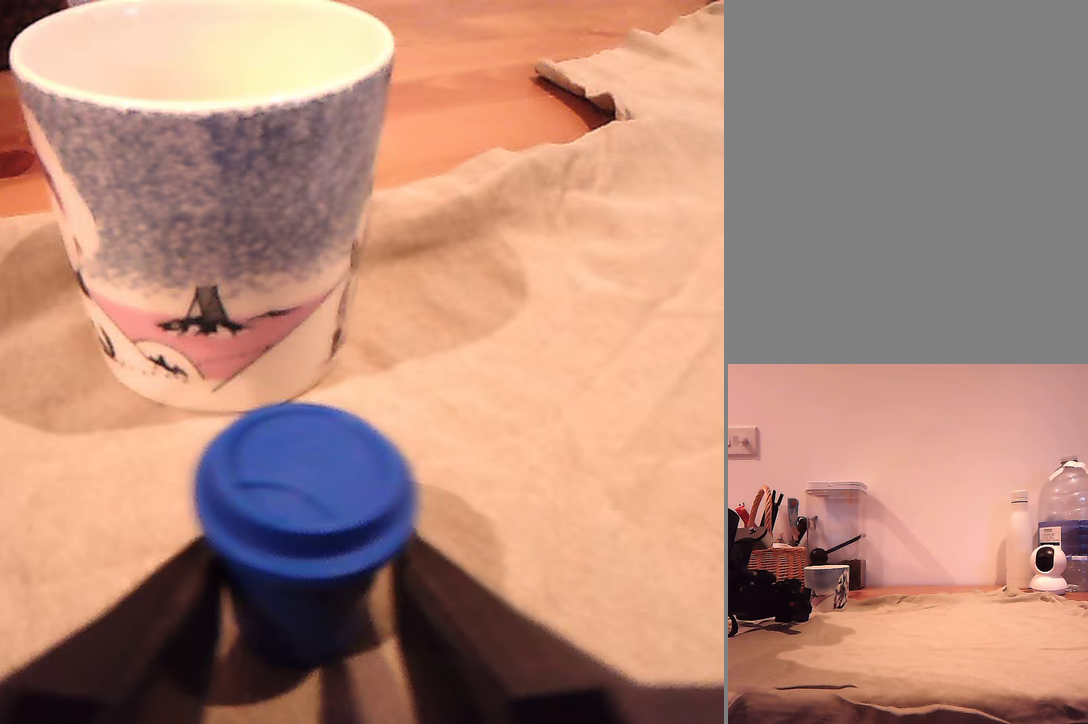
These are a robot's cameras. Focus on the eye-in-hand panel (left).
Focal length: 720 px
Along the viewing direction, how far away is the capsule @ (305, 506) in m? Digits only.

0.103

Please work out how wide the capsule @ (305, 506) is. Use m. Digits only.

0.031

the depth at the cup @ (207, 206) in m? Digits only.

0.139

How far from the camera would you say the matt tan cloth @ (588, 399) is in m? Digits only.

0.184

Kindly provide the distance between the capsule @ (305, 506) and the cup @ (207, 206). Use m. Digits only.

0.065

